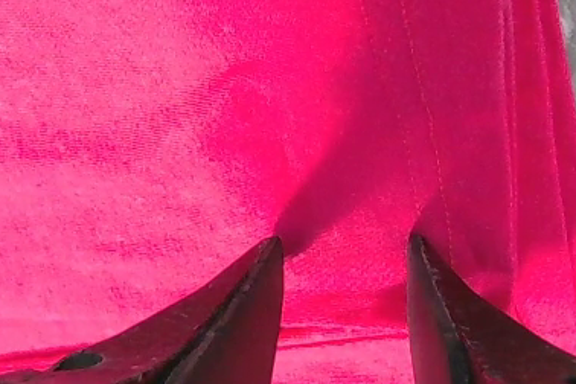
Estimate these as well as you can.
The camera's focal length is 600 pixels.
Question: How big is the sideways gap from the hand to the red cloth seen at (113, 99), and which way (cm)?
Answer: 5.1cm to the left

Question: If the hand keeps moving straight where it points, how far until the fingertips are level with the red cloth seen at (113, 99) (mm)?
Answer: Approximately 17mm

